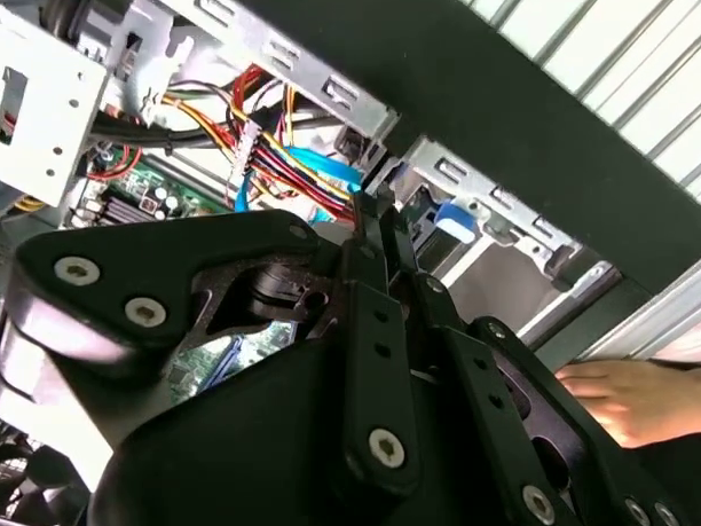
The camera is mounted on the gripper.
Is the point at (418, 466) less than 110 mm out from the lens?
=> Yes
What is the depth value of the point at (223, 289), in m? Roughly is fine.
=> 0.10
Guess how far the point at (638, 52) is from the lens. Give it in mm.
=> 297
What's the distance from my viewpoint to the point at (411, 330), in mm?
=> 116
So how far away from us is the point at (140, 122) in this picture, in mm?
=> 255
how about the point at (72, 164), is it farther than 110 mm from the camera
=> Yes
